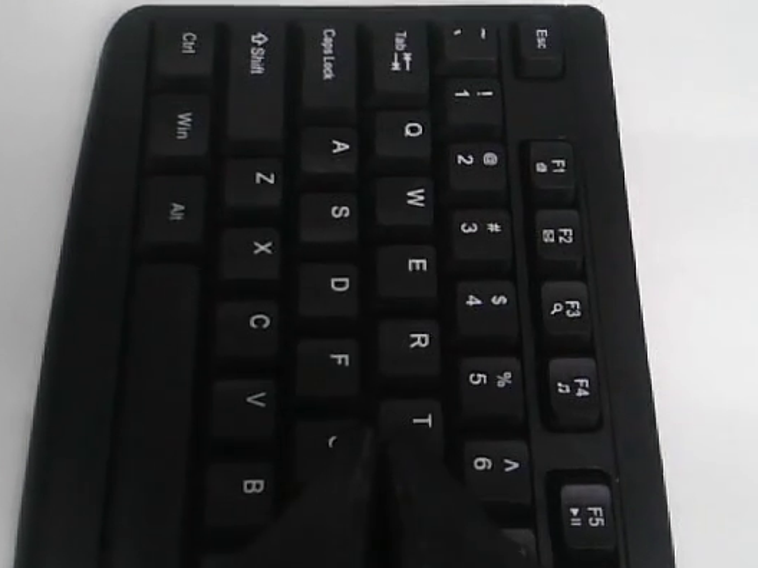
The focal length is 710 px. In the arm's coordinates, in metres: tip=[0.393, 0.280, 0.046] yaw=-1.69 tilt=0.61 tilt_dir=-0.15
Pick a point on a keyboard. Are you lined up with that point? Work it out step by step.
Keyboard: pixel (348, 215)
Spot straight below the gripper: (370, 511)
Offset right in the image: about -0.006 m
Offset up in the image: about 0.071 m
Image right, in the arm's axes = (cos(yaw), sin(yaw)) = (cos(-1.69), sin(-1.69)) = (-0.119, -0.993)
Image up, in the arm's axes = (-sin(yaw), cos(yaw)) = (0.993, -0.119)
Move = offset right * image right + offset up * image up = -0.006 * (-0.119, -0.993) + 0.071 * (0.993, -0.119) = (0.071, -0.002) m
Target = tip + move = (0.393, 0.280) + (0.071, -0.002) = (0.464, 0.278) m
Distance to move = sqrt(0.071^2 + (-0.002)^2) = 0.071 m
Lined up (within 0.02 m)? 0.071 >= 0.02, so no
